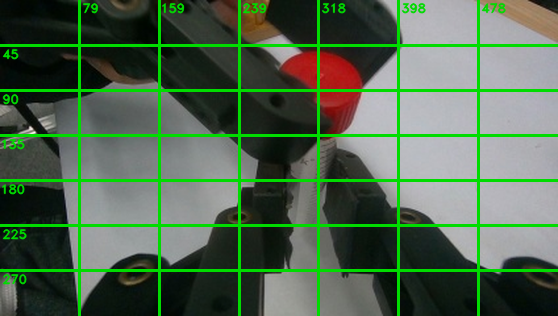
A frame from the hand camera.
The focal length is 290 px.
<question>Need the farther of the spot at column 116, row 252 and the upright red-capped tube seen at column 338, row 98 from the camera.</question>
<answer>spot at column 116, row 252</answer>
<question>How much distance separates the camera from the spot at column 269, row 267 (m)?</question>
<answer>0.081</answer>
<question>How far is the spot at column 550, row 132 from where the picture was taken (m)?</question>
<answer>0.243</answer>
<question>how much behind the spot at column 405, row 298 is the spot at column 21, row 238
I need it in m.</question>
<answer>0.199</answer>
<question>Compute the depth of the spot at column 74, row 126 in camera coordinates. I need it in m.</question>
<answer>0.266</answer>
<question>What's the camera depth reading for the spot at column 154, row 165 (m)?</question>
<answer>0.239</answer>
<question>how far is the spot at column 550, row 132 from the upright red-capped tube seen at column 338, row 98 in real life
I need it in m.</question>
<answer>0.281</answer>
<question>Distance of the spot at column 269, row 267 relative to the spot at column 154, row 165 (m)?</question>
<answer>0.189</answer>
